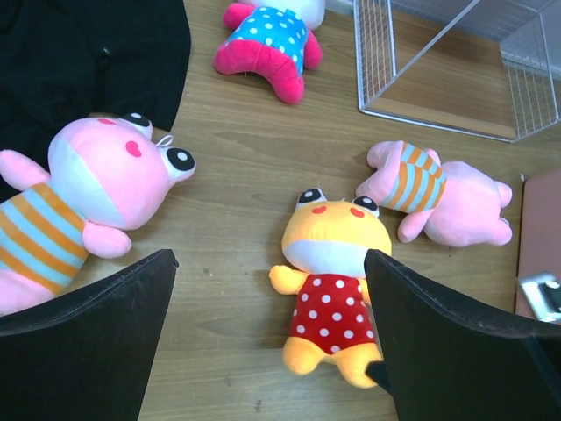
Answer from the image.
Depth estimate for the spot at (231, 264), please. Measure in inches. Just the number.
15.3
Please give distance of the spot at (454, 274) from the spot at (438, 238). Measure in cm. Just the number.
8.1
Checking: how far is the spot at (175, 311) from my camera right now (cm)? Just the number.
35.8
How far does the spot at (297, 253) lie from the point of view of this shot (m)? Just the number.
0.363
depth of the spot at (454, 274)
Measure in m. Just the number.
0.487
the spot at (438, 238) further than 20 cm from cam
yep
